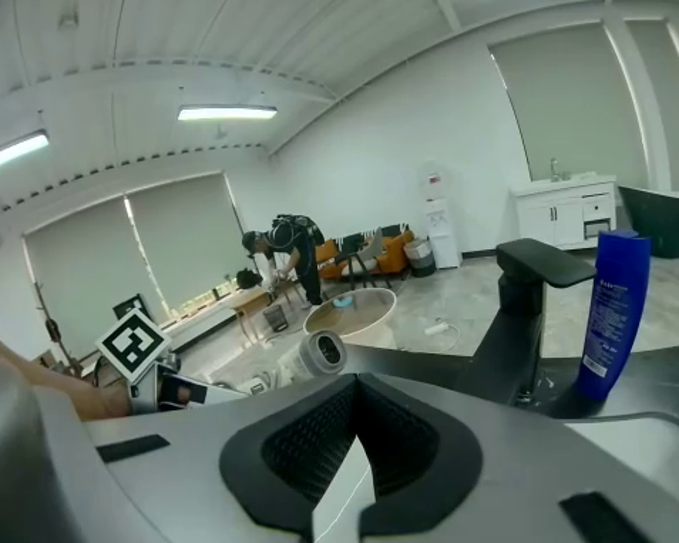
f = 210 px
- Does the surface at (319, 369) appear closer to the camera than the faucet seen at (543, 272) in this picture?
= nope
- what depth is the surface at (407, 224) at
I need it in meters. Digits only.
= 2.88
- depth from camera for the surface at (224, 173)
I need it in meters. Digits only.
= 3.48
